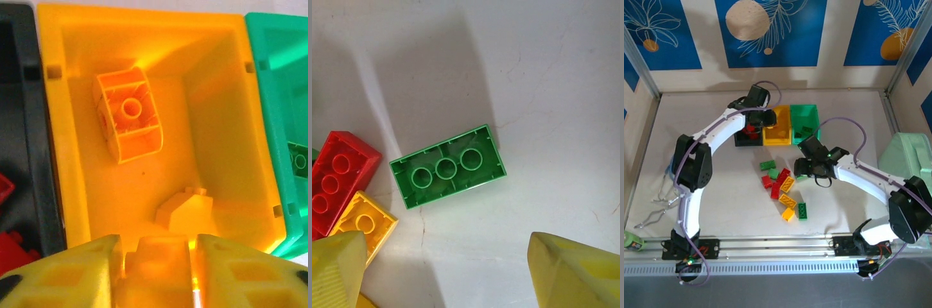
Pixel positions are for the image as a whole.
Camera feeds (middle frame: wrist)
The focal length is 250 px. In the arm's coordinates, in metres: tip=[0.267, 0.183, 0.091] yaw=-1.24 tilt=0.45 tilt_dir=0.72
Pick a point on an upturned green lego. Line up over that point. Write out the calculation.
Upturned green lego: at (447, 165)
Going straight down, the gripper lands at: (467, 197)
Offset right in the picture ≈ -0.011 m
Offset up in the picture ≈ 0.023 m
Picture right, in the arm's axes = (cos(yaw), sin(yaw)) = (cos(-1.24), sin(-1.24)) = (0.325, -0.946)
Picture up, in the arm's axes = (-sin(yaw), cos(yaw)) = (0.946, 0.325)
Move = offset right × picture right + offset up × picture up = -0.011 × (0.325, -0.946) + 0.023 × (0.946, 0.325) = (0.018, 0.018) m
Target = tip + move = (0.267, 0.183) + (0.018, 0.018) = (0.285, 0.201) m
Distance to move = √(0.018² + 0.018²) = 0.025 m
Lined up before moving (within 0.02 m)? 0.025 ≥ 0.02, so no
